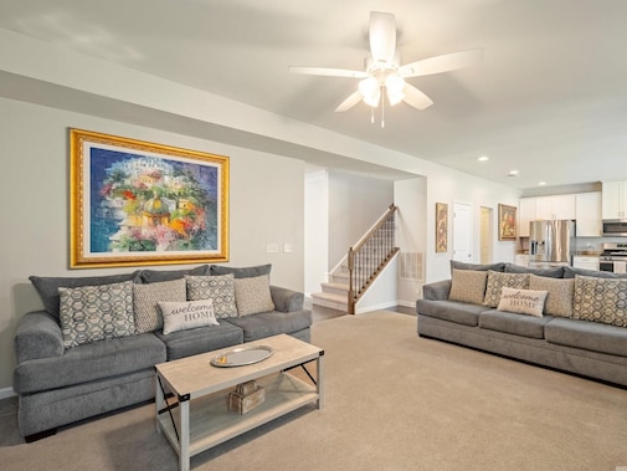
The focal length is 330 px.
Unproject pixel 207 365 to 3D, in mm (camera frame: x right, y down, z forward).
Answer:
(-683, 869, 2273)

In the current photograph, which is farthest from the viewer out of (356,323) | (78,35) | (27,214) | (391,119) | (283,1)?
(356,323)

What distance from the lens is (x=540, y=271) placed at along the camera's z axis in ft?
12.2

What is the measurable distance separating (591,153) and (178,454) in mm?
6657

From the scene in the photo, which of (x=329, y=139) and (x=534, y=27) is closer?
(x=534, y=27)

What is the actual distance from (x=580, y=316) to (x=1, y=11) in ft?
17.4

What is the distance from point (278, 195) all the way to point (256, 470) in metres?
3.33

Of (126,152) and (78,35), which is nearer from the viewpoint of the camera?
(78,35)

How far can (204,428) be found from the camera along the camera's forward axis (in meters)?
2.12

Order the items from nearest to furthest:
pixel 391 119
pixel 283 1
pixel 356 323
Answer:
pixel 283 1, pixel 391 119, pixel 356 323

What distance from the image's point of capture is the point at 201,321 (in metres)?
3.16

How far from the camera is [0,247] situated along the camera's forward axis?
9.85 feet

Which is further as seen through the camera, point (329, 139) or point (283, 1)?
point (329, 139)

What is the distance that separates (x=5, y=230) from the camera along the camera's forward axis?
3020 millimetres

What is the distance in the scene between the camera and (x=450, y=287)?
4337mm

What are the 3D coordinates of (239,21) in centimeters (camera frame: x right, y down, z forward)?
(-48, -143, 232)

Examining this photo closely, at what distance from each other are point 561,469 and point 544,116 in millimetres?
3572

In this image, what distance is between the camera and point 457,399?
2.52 meters

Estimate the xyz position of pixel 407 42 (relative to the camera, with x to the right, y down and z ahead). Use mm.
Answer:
(707, -1411, 2395)

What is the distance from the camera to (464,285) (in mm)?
4099

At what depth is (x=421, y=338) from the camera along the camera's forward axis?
13.5 feet

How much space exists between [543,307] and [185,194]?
4.13 m

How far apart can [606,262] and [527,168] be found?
3.17 metres
